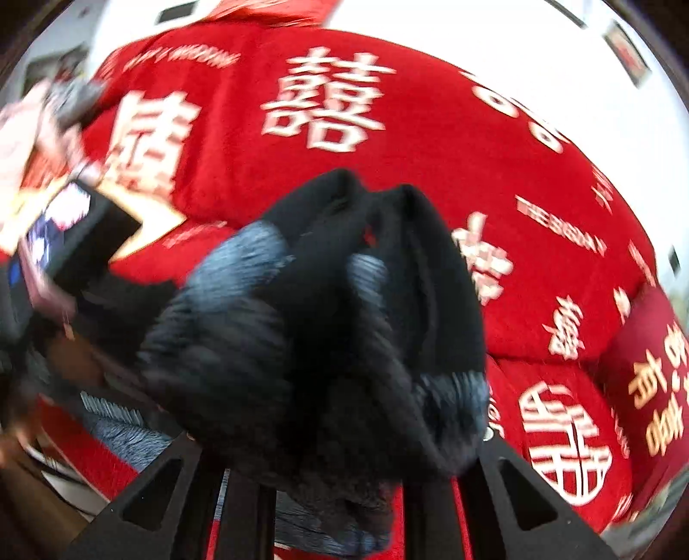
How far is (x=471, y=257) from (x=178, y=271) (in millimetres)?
531

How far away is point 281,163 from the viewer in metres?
0.459

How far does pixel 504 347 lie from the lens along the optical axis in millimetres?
465

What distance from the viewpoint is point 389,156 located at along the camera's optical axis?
1.463ft

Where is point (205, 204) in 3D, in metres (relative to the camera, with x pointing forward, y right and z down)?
(0.517, -0.298, -0.199)

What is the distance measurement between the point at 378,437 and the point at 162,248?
0.493 m

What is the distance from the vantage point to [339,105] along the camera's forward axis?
0.424m

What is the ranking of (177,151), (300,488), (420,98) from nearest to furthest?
1. (300,488)
2. (420,98)
3. (177,151)

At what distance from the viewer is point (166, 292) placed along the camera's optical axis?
0.275 meters

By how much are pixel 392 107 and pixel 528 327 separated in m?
0.532

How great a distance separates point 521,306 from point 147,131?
99.6 cm

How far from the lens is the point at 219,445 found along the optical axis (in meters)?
0.053

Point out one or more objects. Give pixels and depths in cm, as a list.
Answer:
- red sofa (431,141): 43.3 cm

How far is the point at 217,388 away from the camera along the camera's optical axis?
51mm

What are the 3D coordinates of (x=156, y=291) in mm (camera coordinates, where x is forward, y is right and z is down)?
(272, -224, -2)

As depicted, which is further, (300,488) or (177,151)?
(177,151)

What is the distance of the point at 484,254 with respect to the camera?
1.573 feet

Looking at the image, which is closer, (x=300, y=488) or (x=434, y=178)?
(x=300, y=488)
